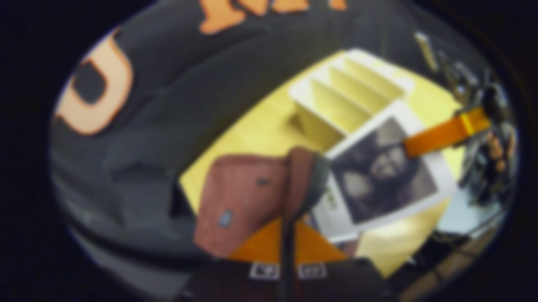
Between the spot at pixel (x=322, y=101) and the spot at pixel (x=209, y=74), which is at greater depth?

The spot at pixel (x=322, y=101).

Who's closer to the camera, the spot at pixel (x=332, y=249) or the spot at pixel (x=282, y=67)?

The spot at pixel (x=332, y=249).

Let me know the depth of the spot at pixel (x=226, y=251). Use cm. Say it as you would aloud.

Twenty-six centimetres.

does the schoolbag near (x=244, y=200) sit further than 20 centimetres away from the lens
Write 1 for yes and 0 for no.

1

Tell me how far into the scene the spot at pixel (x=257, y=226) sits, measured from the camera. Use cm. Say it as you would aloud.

Twenty-nine centimetres.

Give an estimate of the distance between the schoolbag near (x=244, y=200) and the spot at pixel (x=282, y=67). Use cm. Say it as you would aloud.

Fifty-four centimetres.

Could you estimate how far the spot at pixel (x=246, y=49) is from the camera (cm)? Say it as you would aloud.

Thirty-three centimetres.

